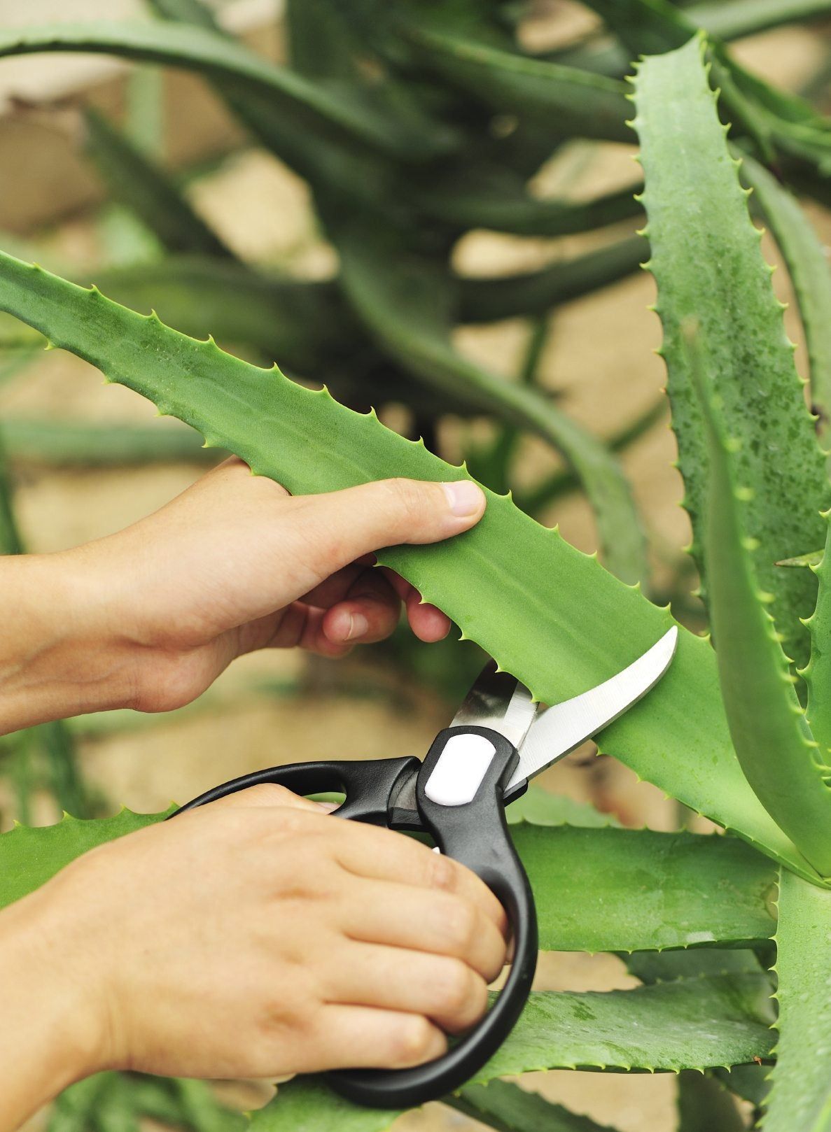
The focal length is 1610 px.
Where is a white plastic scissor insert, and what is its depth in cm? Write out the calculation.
Pixel: (460, 770)
Edges: (437, 802), (482, 734)
Span in pixels = √((482 − 437)² + (802 − 734)²) = 82 px
Actual span ≈ 2.4 cm
Distance from the camera = focal length × actual span / span in pixels = 1610 × 2.4 / 82 = 47.1 cm
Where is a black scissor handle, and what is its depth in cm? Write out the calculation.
Pixel: (513, 893)
Edges: (431, 1097), (503, 737)
Span in pixels = √((503 − 431)² + (1097 − 737)²) = 367 px
Actual span ≈ 10.2 cm
Distance from the camera = focal length × actual span / span in pixels = 1610 × 10.2 / 367 = 44.7 cm
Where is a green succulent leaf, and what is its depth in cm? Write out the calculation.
Pixel: (431, 355)
Edges: (337, 229), (645, 569)
Span in pixels = √((645 − 337)² + (569 − 229)²) = 459 px
Actual span ≈ 20.6 cm
Distance from the camera = focal length × actual span / span in pixels = 1610 × 20.6 / 459 = 72.3 cm
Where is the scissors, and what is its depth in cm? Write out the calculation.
Pixel: (467, 828)
Edges: (368, 1102), (517, 681)
Span in pixels = √((517 − 368)² + (1102 − 681)²) = 447 px
Actual span ≈ 13.3 cm
Distance from the camera = focal length × actual span / span in pixels = 1610 × 13.3 / 447 = 47.9 cm
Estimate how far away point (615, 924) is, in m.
0.483
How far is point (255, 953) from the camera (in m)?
0.421
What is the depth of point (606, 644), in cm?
48.7
